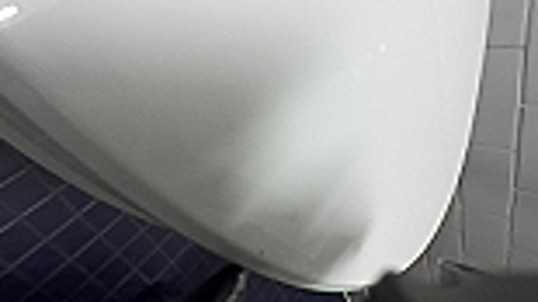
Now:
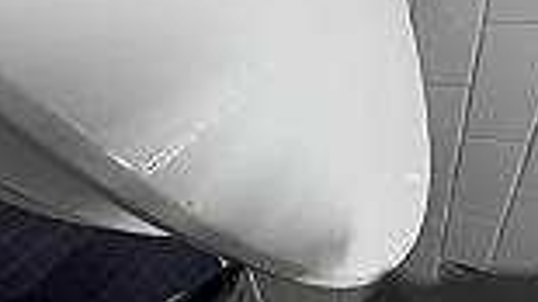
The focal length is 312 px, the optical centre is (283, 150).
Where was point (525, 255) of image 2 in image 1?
out of view
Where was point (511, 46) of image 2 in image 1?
out of view
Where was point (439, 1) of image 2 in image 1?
out of view
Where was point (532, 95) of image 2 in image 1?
out of view
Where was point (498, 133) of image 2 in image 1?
out of view
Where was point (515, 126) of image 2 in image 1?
out of view
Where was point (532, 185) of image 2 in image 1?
out of view
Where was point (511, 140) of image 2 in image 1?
out of view
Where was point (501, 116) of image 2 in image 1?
out of view
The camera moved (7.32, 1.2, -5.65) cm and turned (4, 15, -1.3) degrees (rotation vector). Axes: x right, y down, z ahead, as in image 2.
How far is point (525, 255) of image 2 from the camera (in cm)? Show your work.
In image 1: out of view, so can't triangulate
Estimated depth: about 52.0 cm
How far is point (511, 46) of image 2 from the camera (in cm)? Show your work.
In image 1: out of view, so can't triangulate
Estimated depth: about 36.8 cm
